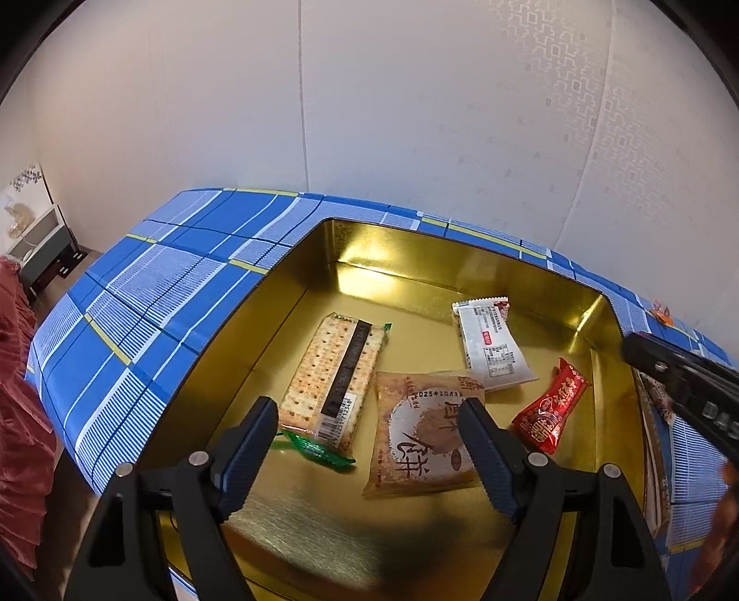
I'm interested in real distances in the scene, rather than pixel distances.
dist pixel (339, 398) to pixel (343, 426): 1.8 centimeters
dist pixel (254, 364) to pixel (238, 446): 13.3 centimeters
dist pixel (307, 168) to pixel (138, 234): 31.9 centimeters
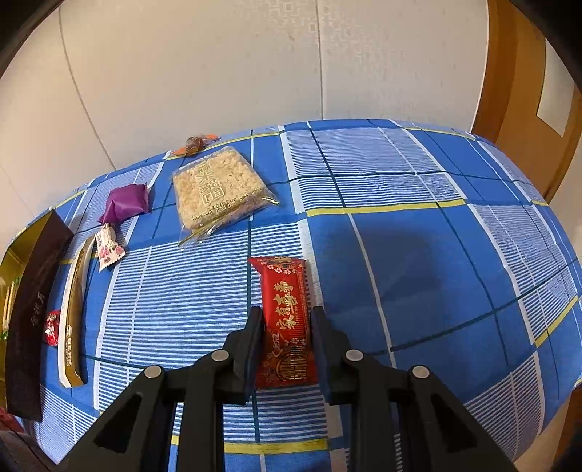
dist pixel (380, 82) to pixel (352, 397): 40.7 centimeters
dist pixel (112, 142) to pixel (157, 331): 36.3 centimeters
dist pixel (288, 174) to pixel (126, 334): 20.0 centimeters
